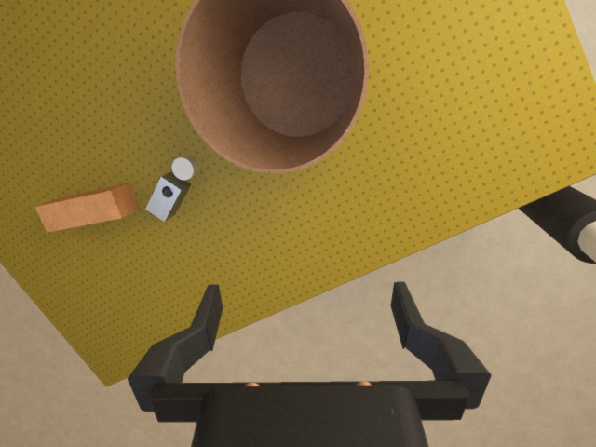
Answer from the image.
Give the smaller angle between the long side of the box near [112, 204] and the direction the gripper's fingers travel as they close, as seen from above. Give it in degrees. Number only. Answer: 12
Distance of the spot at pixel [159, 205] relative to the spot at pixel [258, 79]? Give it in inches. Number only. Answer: 11.1
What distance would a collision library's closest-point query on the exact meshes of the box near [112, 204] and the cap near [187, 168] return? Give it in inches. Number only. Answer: 4.3
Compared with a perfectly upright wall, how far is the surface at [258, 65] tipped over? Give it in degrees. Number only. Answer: 90
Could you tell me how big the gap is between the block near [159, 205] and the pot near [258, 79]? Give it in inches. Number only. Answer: 6.7
